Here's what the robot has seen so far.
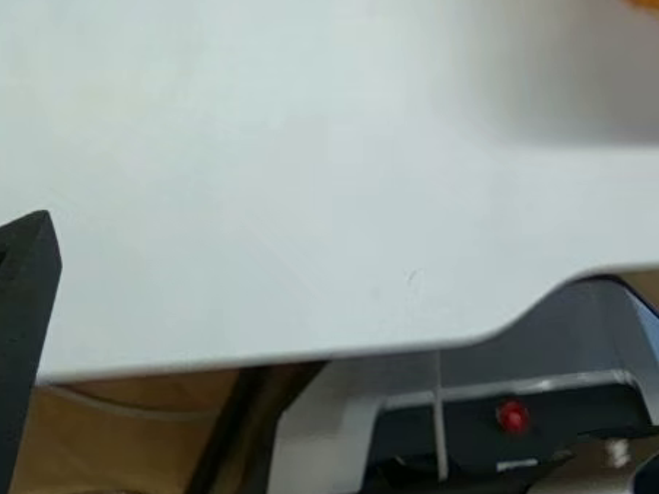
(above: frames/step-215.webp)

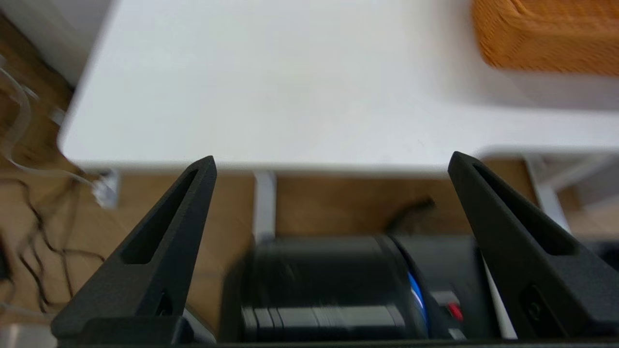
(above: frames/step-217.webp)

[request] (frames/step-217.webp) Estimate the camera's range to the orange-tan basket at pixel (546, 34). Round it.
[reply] 30cm
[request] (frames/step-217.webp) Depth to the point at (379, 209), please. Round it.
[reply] 80cm
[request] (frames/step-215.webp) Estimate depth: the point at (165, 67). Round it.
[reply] 37cm
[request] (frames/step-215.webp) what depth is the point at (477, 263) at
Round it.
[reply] 39cm
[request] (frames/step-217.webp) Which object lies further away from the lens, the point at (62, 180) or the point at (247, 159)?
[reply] the point at (62, 180)
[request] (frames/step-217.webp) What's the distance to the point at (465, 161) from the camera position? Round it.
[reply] 11cm
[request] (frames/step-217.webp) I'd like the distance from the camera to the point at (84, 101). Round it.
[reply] 34cm
